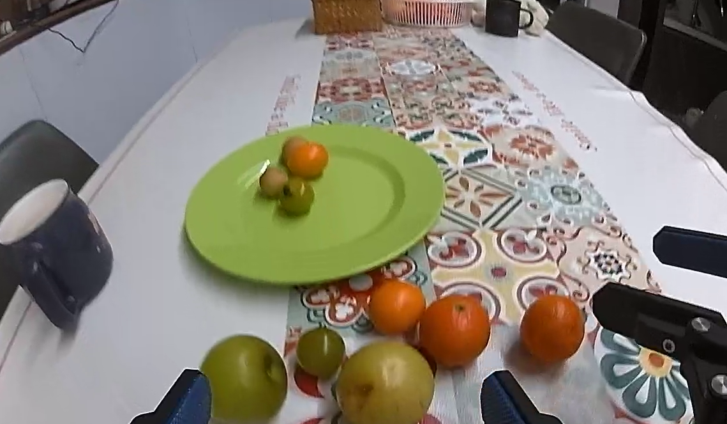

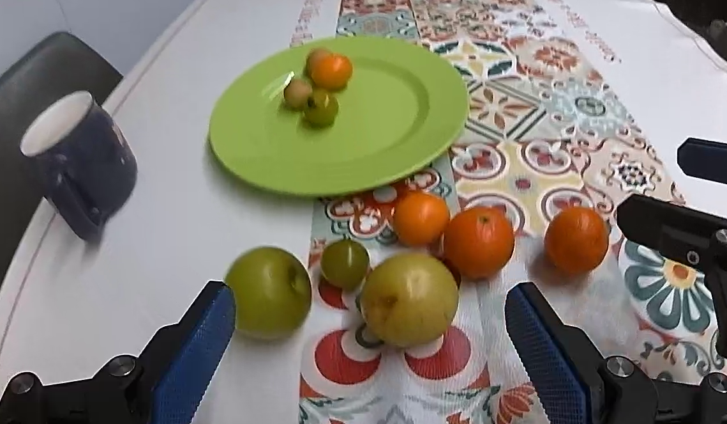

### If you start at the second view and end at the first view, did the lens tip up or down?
up

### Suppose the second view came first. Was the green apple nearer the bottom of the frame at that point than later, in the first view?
no

